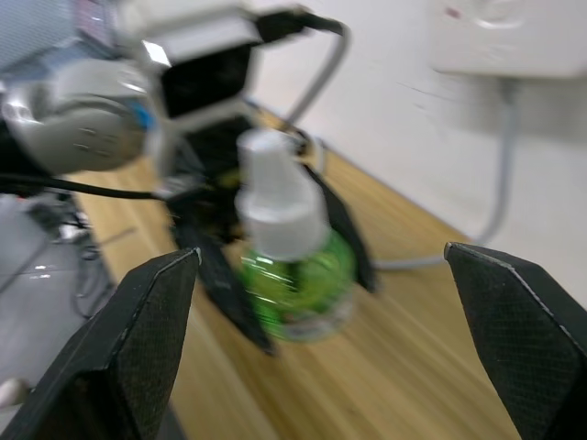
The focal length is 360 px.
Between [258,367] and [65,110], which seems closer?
[65,110]

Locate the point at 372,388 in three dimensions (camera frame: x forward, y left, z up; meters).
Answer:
(0.280, -0.062, -0.132)

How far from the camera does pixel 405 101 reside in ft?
1.16

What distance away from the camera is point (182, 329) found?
91 millimetres

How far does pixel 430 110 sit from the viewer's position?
0.33 metres

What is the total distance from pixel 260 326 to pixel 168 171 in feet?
0.31

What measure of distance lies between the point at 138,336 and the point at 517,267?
0.08 meters

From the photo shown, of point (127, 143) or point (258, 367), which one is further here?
point (258, 367)

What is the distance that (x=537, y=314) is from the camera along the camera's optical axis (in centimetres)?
6.6

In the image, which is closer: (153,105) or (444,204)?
(153,105)

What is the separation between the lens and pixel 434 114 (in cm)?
33.3

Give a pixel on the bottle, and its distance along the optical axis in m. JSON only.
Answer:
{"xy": [289, 261], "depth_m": 0.138}

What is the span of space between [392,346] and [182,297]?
25.2 cm

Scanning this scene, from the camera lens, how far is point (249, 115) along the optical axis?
0.19 meters

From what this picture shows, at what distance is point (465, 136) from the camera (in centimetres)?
31.5

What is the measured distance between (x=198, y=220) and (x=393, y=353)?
0.20 metres

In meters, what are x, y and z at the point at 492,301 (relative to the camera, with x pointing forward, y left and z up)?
(0.081, -0.045, -0.019)

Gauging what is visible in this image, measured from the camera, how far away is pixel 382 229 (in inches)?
14.99
